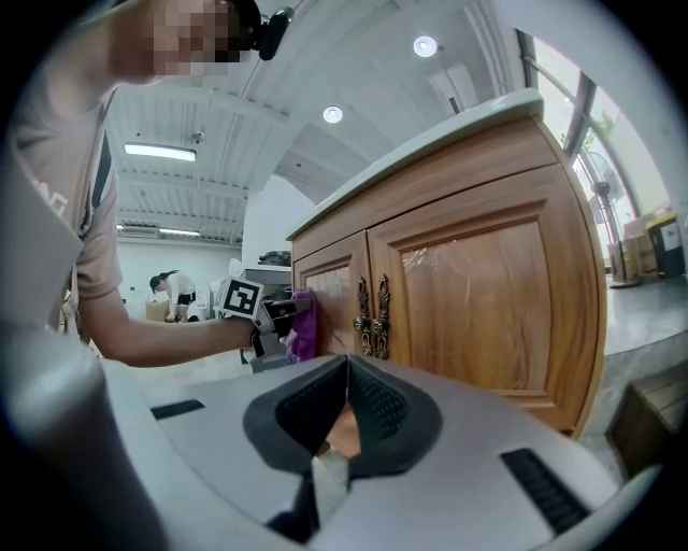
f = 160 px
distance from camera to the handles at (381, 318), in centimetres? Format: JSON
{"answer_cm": 23.2}
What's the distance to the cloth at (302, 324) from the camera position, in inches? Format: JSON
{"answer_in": 13.8}
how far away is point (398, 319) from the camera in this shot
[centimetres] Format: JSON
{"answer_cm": 21.7}
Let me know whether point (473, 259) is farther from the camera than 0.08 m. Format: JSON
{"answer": true}
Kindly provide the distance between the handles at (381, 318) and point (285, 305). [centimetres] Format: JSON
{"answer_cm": 18.9}
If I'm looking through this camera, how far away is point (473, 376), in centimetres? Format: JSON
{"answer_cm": 14.3}
